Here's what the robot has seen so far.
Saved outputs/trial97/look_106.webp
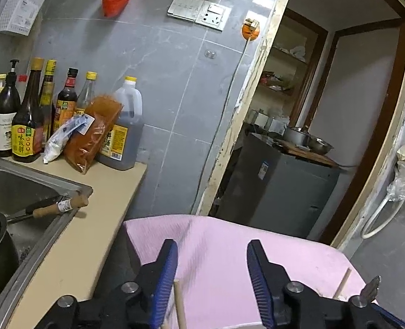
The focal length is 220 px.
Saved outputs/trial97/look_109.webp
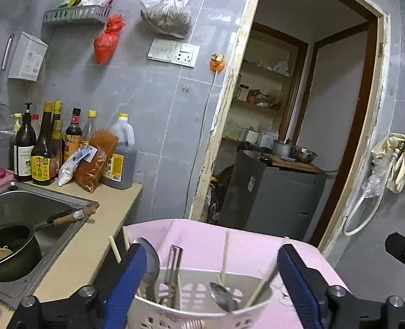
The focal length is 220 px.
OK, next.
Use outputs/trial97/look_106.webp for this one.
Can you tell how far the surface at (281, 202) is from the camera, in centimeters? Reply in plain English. The distance between the lens and the surface at (281, 202) is 118.4 centimetres.
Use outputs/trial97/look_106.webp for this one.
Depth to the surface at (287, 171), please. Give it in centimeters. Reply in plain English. The z-distance from the camera to the surface at (287, 171) is 111.7 centimetres.
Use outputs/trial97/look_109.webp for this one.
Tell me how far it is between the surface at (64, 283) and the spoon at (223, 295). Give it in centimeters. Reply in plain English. distance from the surface at (64, 283) to the spoon at (223, 295) is roughly 27.5 centimetres
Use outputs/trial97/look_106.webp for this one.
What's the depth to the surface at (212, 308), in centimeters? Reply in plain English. The surface at (212, 308) has a depth from the camera of 26.7 centimetres.
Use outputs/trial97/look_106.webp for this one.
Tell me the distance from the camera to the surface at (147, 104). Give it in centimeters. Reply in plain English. The depth at the surface at (147, 104) is 62.8 centimetres.
